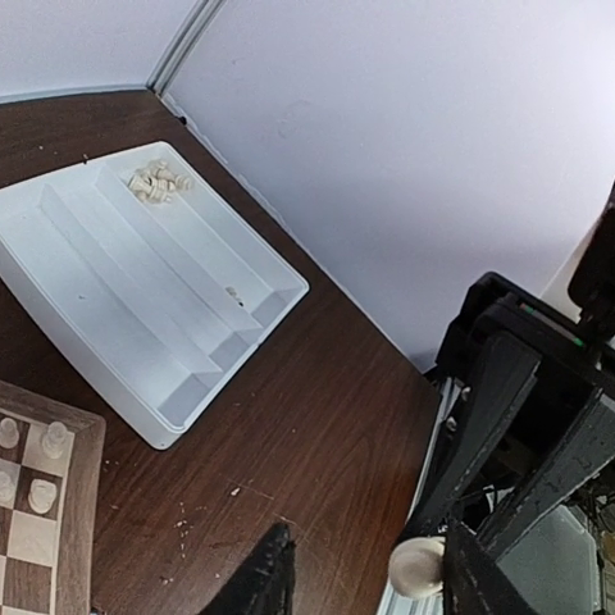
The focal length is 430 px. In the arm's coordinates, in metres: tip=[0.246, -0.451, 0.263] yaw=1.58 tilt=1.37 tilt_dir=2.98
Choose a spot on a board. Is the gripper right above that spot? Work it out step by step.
Board: pixel (39, 560)
Spot straight below the gripper: (127, 611)
Gap right in the image ≈ -0.068 m
Gap up in the image ≈ 0.007 m
Image right, in the arm's axes = (cos(yaw), sin(yaw)) = (cos(1.58), sin(1.58)) = (-0.009, 1.000)
Image up, in the arm's axes = (-sin(yaw), cos(yaw)) = (-1.000, -0.009)
Move = gap right · image right + gap up · image up = -0.068 · (-0.009, 1.000) + 0.007 · (-1.000, -0.009) = (-0.006, -0.068) m
Target = tip + move = (0.246, -0.451) + (-0.006, -0.068) = (0.240, -0.519) m
Distance to move = √((-0.006)² + (-0.068)²) = 0.068 m
Lined up (within 0.02 m)? 0.068 ≥ 0.02, so no
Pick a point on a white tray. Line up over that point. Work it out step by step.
White tray: pixel (121, 278)
Spot straight below the gripper: (127, 611)
Gap right in the image ≈ -0.115 m
Gap up in the image ≈ 0.269 m
Image right, in the arm's axes = (cos(yaw), sin(yaw)) = (cos(1.58), sin(1.58)) = (-0.009, 1.000)
Image up, in the arm's axes = (-sin(yaw), cos(yaw)) = (-1.000, -0.009)
Move = gap right · image right + gap up · image up = -0.115 · (-0.009, 1.000) + 0.269 · (-1.000, -0.009) = (-0.268, -0.117) m
Target = tip + move = (0.246, -0.451) + (-0.268, -0.117) = (-0.022, -0.568) m
Distance to move = √((-0.268)² + (-0.117)²) = 0.292 m
Already lined up (within 0.02 m)? 0.292 ≥ 0.02, so no
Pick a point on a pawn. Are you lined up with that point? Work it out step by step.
Pawn: pixel (55, 436)
Spot straight below the gripper: (127, 611)
Gap right in the image ≈ -0.090 m
Gap up in the image ≈ 0.089 m
Image right, in the arm's axes = (cos(yaw), sin(yaw)) = (cos(1.58), sin(1.58)) = (-0.009, 1.000)
Image up, in the arm's axes = (-sin(yaw), cos(yaw)) = (-1.000, -0.009)
Move = gap right · image right + gap up · image up = -0.090 · (-0.009, 1.000) + 0.089 · (-1.000, -0.009) = (-0.088, -0.091) m
Target = tip + move = (0.246, -0.451) + (-0.088, -0.091) = (0.158, -0.542) m
Distance to move = √((-0.088)² + (-0.091)²) = 0.127 m
Lined up (within 0.02 m)? 0.127 ≥ 0.02, so no
